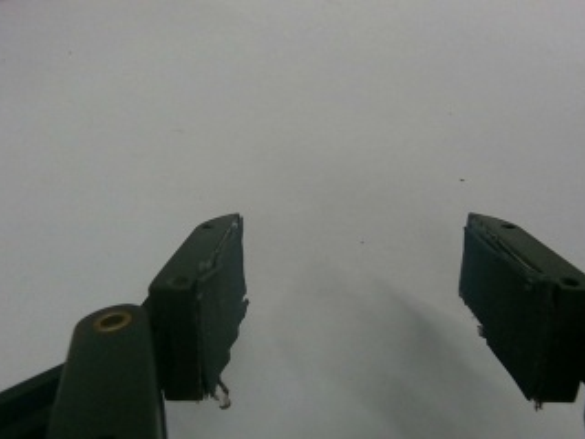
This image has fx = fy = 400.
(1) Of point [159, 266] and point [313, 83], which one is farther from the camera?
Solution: point [313, 83]
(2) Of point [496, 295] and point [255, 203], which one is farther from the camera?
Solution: point [255, 203]
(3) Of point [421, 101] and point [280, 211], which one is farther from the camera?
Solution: point [421, 101]
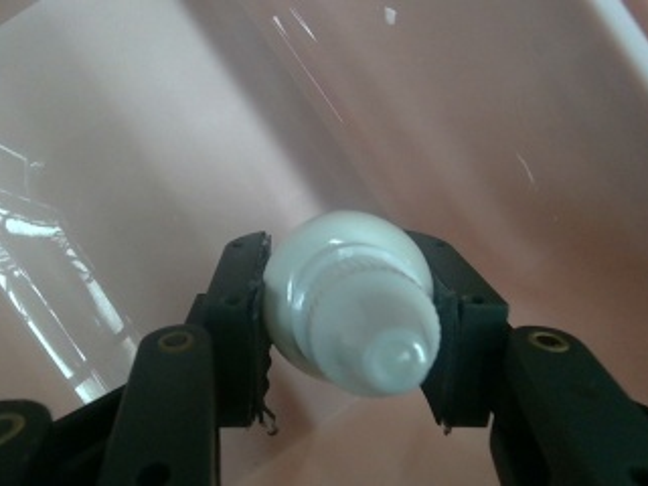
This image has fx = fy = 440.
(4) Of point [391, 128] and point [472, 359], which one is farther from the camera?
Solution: point [391, 128]
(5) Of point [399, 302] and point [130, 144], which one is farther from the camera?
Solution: point [130, 144]
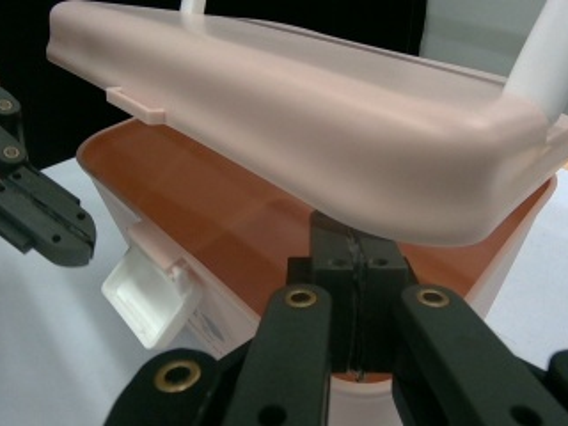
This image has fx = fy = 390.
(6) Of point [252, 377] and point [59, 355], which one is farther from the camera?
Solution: point [59, 355]
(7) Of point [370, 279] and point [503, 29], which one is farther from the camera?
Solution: point [503, 29]
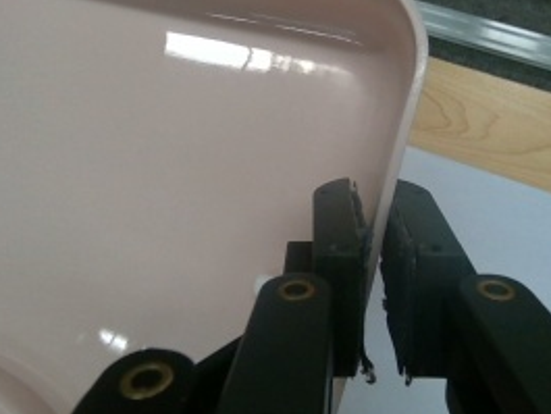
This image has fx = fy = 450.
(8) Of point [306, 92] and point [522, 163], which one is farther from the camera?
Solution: point [522, 163]
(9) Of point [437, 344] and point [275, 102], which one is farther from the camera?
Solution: point [275, 102]
